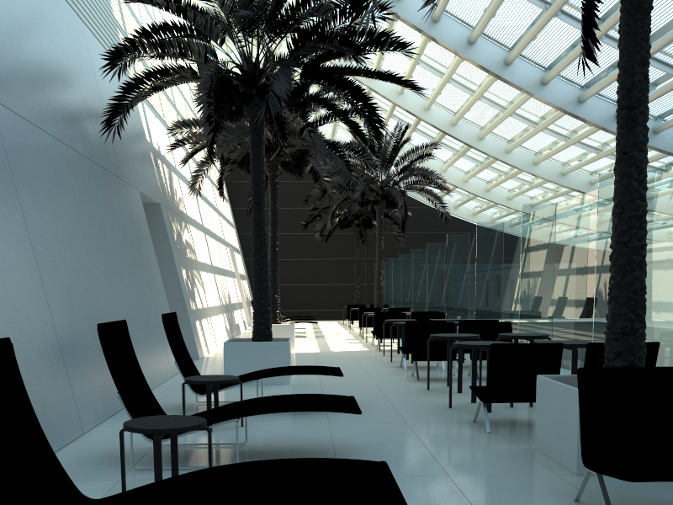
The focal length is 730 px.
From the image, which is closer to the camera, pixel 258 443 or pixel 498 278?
pixel 258 443

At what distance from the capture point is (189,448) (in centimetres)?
634

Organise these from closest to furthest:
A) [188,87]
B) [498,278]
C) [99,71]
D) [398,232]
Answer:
[99,71], [498,278], [188,87], [398,232]

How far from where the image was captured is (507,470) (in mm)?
5499

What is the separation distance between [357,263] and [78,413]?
26.4 metres

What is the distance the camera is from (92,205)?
9.79 metres

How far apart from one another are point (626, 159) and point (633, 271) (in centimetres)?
87

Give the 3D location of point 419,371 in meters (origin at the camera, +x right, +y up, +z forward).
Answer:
(1.44, -2.05, 12.60)

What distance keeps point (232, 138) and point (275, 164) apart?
1680mm

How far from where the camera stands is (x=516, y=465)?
18.6 ft

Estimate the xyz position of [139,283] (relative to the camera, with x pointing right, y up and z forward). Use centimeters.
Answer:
(-305, -48, 1136)

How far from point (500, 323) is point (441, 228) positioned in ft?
81.4

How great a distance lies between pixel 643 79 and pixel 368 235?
30415 millimetres

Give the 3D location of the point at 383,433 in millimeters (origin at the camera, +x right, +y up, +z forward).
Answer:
(459, -1755, 6979)

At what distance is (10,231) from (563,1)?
36.6ft

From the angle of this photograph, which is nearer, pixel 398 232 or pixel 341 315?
pixel 398 232

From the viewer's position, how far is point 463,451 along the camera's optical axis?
20.2 ft

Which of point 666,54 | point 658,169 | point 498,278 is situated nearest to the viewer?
point 658,169

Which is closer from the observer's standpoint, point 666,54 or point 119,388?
point 119,388

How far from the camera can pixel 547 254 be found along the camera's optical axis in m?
11.2

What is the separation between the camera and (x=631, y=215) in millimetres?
5919

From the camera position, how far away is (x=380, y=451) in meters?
6.18

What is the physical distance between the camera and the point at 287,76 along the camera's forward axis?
33.4 ft
